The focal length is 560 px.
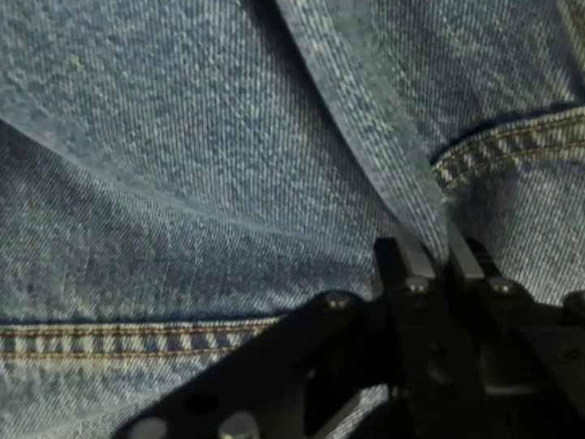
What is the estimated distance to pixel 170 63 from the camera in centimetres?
14.2

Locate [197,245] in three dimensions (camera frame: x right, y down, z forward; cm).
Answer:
(-2.9, 0.8, 17.5)

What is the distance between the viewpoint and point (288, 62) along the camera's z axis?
0.465 ft

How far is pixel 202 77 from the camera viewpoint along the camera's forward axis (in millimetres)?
143

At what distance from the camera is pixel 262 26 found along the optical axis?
0.14m

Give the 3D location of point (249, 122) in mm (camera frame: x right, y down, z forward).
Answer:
(-11, -26, 148)

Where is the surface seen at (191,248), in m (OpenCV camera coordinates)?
(-0.031, 0.009, 0.175)

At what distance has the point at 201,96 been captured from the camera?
0.477 ft

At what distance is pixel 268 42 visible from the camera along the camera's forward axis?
0.14 metres

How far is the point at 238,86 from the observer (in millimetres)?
144

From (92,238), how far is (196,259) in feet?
0.11

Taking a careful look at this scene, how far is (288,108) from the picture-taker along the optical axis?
0.480ft

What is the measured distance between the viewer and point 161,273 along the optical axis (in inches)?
6.99
